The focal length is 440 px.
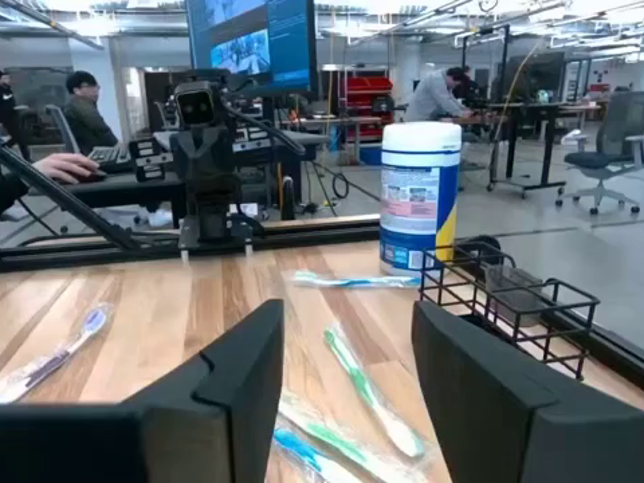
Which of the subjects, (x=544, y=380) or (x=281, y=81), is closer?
(x=544, y=380)

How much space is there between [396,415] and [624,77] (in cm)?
648.0

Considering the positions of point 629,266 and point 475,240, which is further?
point 629,266

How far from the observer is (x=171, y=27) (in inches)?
191.13

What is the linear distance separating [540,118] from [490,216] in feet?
5.398

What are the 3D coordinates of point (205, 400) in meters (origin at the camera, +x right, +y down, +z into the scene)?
(-0.016, 0.021, 0.058)

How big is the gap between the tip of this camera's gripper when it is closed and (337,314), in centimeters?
42.8

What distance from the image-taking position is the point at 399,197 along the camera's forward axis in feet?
1.973

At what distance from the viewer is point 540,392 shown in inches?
2.47

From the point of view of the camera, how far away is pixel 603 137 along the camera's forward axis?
411.5 centimetres

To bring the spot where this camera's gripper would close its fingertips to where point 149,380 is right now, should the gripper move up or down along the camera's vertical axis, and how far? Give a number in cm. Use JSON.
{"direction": "down", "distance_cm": 11.3}

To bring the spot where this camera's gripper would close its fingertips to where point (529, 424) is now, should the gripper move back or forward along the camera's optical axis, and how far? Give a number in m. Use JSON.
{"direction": "back", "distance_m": 0.049}

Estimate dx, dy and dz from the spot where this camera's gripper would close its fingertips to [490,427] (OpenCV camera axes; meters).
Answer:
(0.020, 0.011, -0.039)

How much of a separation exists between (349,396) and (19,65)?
19.018 feet

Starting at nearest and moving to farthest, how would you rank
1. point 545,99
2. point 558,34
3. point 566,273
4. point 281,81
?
point 281,81, point 566,273, point 545,99, point 558,34

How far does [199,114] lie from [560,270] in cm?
295.5

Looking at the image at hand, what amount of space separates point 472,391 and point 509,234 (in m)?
3.860

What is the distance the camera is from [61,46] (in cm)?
469.6

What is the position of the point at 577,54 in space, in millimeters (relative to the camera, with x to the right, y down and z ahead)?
(3007, -2205, 5192)

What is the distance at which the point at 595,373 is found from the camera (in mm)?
415

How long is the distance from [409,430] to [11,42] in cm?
590.5

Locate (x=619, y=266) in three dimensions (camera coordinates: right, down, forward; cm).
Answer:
(199.2, 16.7, 296.5)

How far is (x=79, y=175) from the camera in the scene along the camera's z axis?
1.061 m

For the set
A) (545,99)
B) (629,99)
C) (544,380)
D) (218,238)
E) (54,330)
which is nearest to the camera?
(544,380)

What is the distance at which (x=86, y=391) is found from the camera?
15.29 inches

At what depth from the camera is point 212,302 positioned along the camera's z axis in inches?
22.20

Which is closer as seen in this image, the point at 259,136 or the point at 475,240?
the point at 259,136
